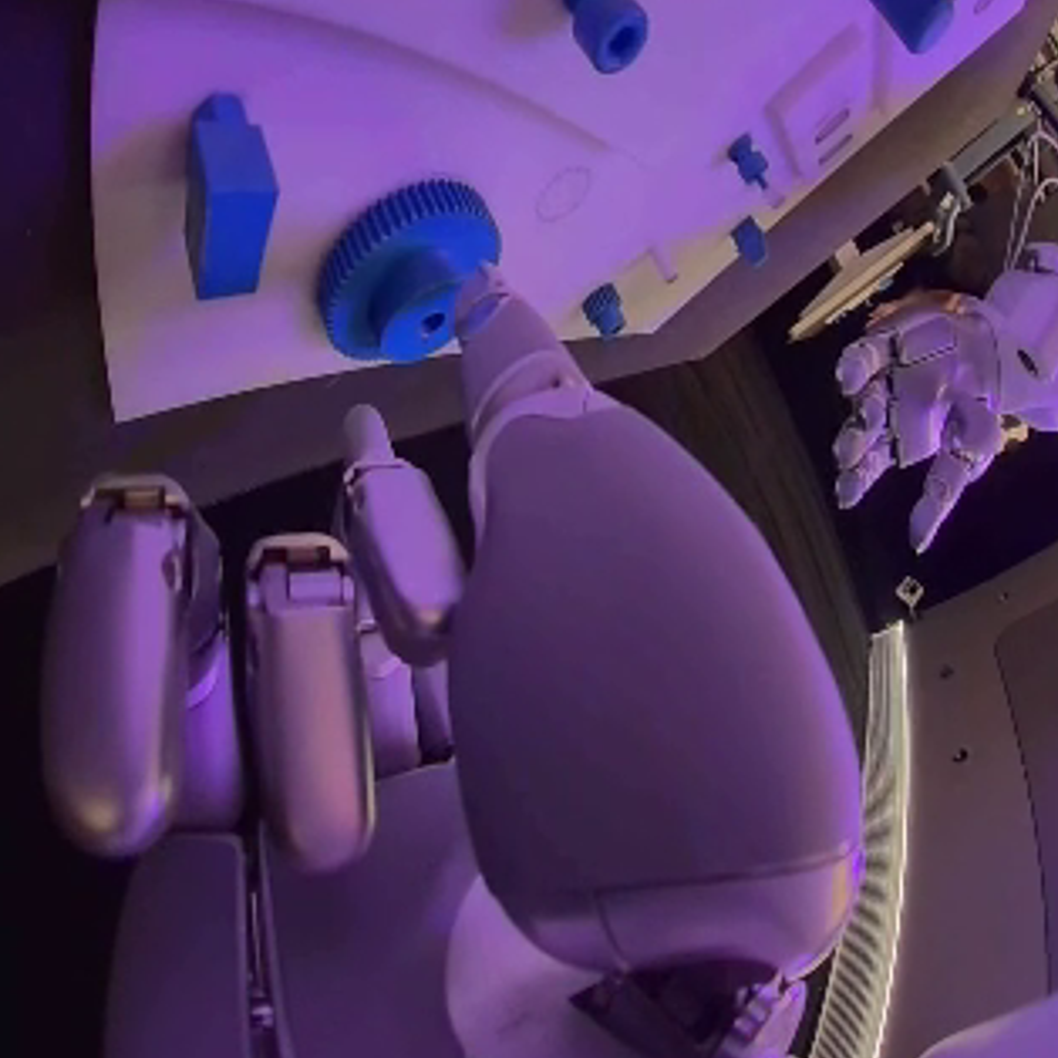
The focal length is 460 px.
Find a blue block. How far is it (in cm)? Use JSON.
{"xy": [230, 193], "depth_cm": 5.9}
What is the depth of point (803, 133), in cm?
16.4
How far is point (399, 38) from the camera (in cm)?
6.2
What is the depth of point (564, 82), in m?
0.089
